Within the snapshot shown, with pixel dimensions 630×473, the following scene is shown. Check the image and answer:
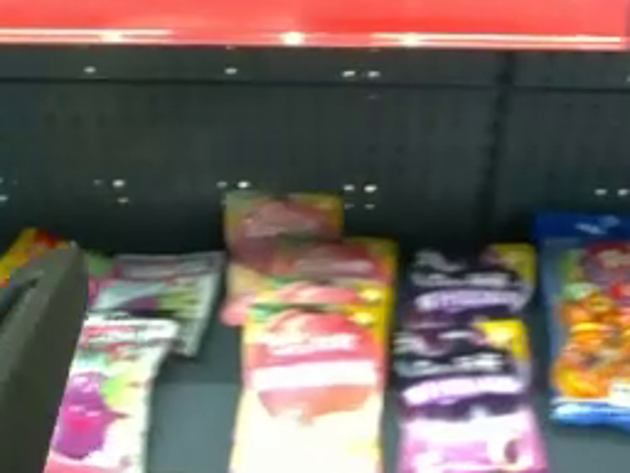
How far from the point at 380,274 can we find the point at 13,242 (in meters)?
0.368

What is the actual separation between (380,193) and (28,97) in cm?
32.4

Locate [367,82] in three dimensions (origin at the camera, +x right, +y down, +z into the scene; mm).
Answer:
(45, -127, 700)

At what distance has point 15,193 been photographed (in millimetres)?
801

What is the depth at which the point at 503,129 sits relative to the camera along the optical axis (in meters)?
0.718

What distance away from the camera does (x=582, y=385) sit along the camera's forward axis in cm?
62.3

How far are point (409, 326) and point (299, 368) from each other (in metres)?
0.114

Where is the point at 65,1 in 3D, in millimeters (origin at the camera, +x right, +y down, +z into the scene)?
(-99, -93, 339)

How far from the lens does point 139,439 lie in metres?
0.615

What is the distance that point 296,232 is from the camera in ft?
2.589

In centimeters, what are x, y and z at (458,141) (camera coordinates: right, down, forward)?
(12.8, -8.2, 73.1)

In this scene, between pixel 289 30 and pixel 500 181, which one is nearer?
pixel 289 30

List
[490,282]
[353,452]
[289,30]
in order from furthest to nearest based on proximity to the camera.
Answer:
[490,282], [353,452], [289,30]

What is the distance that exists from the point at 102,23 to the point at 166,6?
1.07 inches

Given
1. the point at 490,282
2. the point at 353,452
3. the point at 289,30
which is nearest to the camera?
the point at 289,30

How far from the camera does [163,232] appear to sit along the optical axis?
81.8 centimetres

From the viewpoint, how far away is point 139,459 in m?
0.608

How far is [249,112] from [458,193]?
0.207m

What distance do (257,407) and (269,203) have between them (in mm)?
223

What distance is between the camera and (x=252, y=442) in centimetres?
61.9

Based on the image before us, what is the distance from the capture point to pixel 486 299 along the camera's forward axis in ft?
2.340

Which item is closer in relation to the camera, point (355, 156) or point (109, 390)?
point (109, 390)

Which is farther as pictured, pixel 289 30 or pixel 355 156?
pixel 355 156
